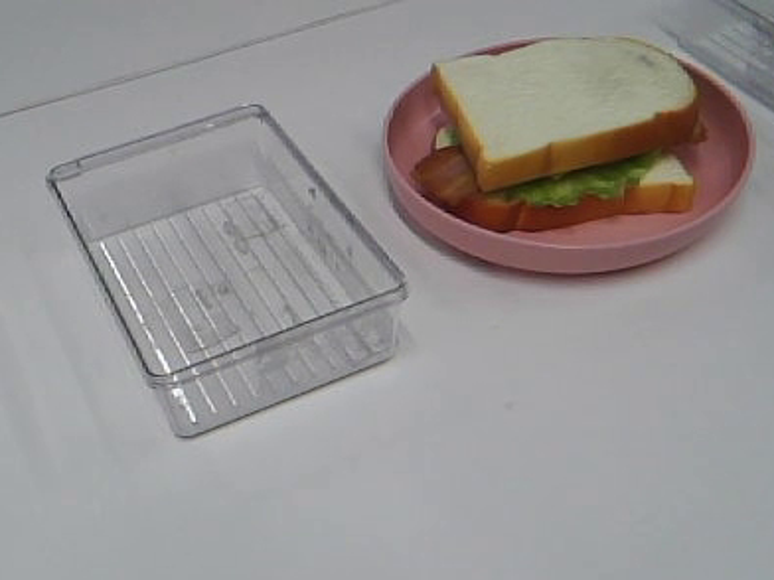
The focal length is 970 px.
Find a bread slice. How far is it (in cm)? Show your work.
Pixel: (547, 107)
Edge pixels: (459, 128), (687, 73)
Size in the image = sqrt((687 - 459)^2 + (128 - 73)^2) = 235 px
Real size: about 13.3 cm
Depth = focal length * real size / size in the image = 970 * 13.3 / 235 = 54.9 cm
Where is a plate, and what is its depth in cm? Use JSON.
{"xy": [626, 241], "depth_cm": 53.2}
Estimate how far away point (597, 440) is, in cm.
45.5
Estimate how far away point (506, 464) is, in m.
0.45
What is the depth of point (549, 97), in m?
0.54
